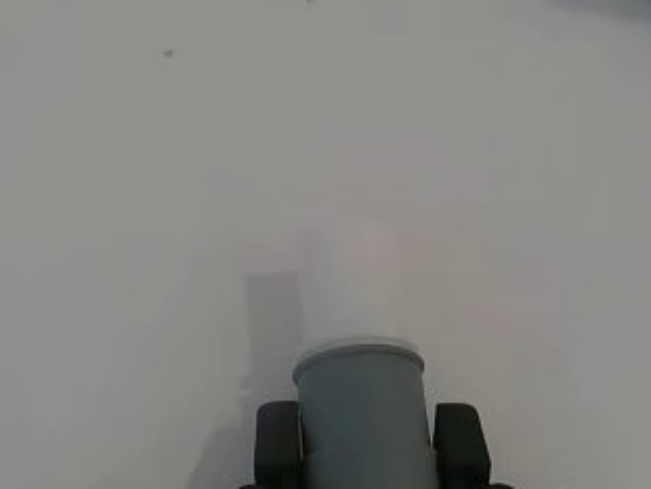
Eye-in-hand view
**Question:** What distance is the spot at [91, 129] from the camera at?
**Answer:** 0.205 m

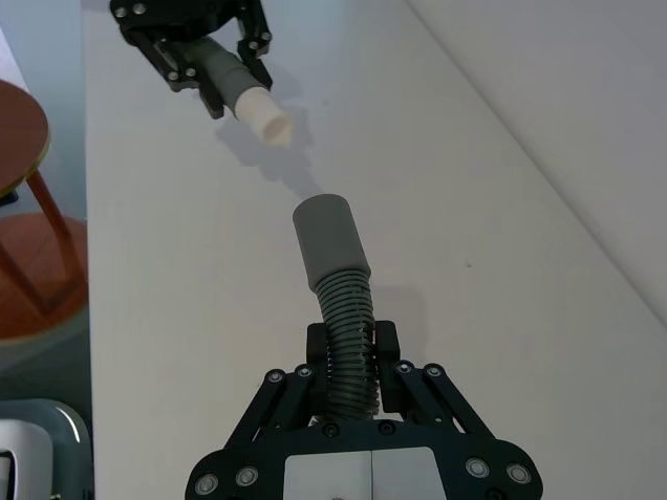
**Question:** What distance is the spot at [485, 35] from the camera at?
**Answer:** 0.517 m

